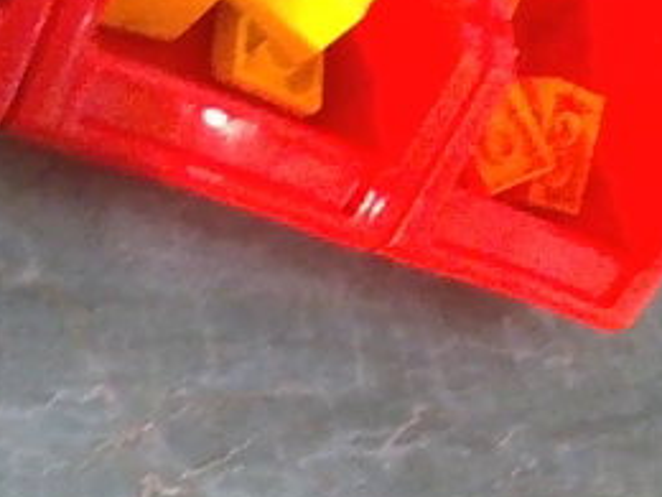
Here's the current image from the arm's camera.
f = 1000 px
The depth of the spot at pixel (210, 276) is 31 cm.
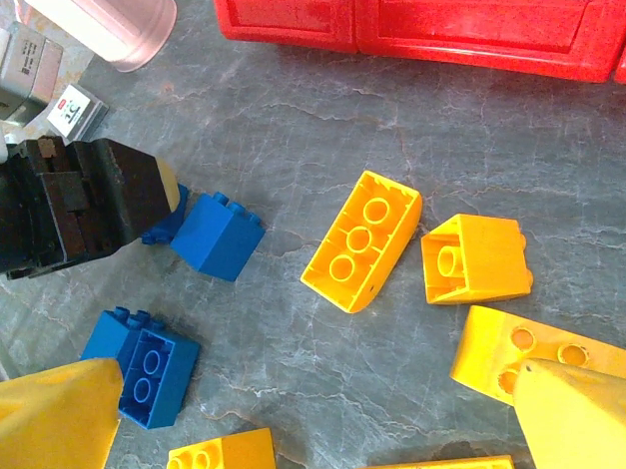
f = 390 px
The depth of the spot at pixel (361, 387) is 19 cm.
